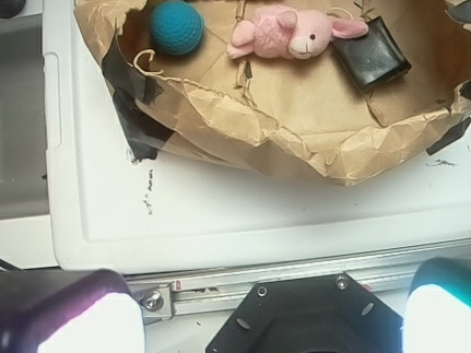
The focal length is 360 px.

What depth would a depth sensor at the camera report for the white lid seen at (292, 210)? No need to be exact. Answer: roughly 30 centimeters
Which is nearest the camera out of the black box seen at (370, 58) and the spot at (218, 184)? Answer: the black box seen at (370, 58)
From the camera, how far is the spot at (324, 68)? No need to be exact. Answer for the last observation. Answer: roughly 29 centimeters
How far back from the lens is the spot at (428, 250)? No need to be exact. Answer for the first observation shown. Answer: roughly 29 centimeters
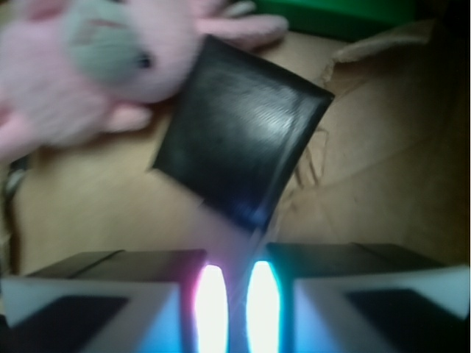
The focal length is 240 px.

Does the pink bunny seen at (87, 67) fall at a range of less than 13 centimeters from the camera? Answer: yes
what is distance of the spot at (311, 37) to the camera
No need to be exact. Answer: roughly 9 centimeters
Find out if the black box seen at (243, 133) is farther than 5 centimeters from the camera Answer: yes
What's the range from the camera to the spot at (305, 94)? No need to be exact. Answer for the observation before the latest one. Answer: roughly 29 centimeters
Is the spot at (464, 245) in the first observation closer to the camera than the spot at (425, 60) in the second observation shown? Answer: no
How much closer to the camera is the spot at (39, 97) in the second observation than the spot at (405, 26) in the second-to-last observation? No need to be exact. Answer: 22 centimeters
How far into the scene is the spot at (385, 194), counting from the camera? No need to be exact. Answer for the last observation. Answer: roughly 9 centimeters
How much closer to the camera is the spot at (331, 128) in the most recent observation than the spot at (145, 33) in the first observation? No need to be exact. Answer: 20 centimeters
